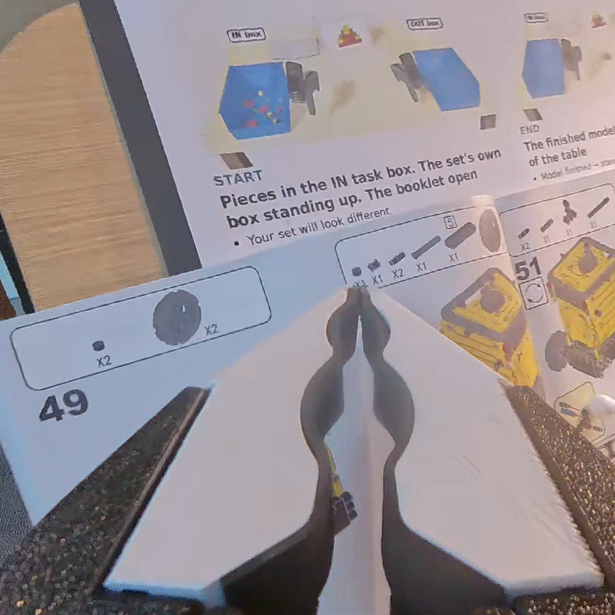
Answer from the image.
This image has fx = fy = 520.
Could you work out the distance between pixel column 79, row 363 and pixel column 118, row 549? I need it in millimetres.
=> ~96 millimetres
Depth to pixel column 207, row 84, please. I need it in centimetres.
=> ~18.0 centimetres
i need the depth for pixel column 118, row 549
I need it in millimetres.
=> ~69 millimetres
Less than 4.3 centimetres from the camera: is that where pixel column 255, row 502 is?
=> no
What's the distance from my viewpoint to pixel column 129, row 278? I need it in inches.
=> ~6.6 inches
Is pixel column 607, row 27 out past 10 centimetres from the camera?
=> yes
